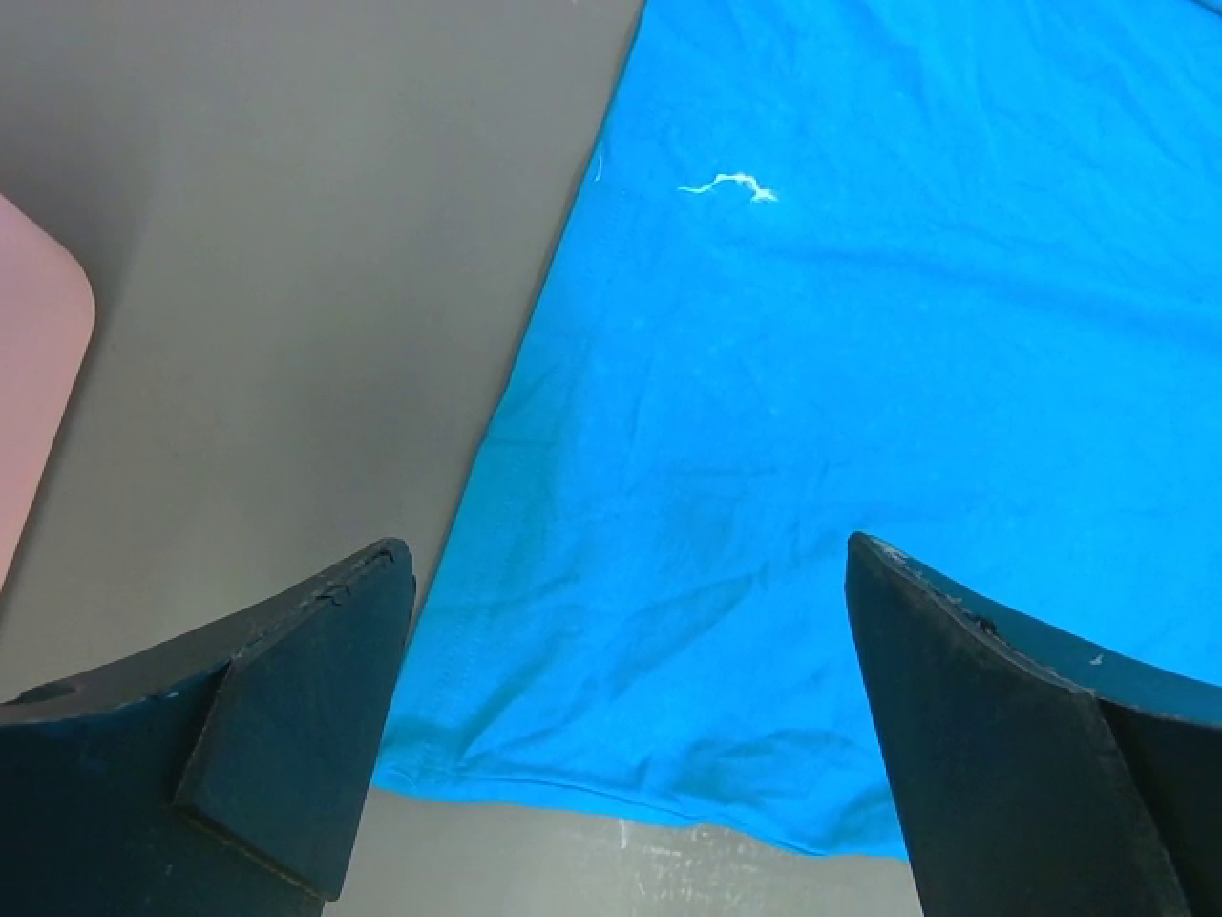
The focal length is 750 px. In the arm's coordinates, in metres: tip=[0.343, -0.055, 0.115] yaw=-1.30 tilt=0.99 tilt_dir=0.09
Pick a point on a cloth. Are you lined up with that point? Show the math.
Cloth: at (884, 281)
Where the gripper would land if it went straight down: (558, 548)
Offset right in the picture ≈ 0.116 m
Offset up in the picture ≈ 0.092 m
Picture right, in the arm's axes = (cos(yaw), sin(yaw)) = (cos(-1.30), sin(-1.30)) = (0.267, -0.964)
Picture up, in the arm's axes = (-sin(yaw), cos(yaw)) = (0.964, 0.267)
Move = offset right × picture right + offset up × picture up = 0.116 × (0.267, -0.964) + 0.092 × (0.964, 0.267) = (0.120, -0.087) m
New position = tip + move = (0.343, -0.055) + (0.120, -0.087) = (0.463, -0.142) m
Length of the move = √(0.120² + (-0.087)²) = 0.148 m
Lined up (within 0.02 m)? 0.148 ≥ 0.02, so no
